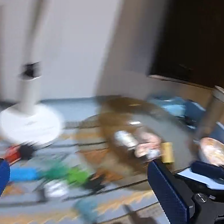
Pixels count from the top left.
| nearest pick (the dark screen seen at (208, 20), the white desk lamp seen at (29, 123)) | The white desk lamp |
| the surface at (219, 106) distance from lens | 52 centimetres |
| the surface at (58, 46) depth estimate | 41 centimetres |
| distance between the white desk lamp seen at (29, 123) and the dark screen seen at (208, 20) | 60 centimetres |
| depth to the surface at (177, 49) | 45 centimetres |
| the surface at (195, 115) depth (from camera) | 67 centimetres |
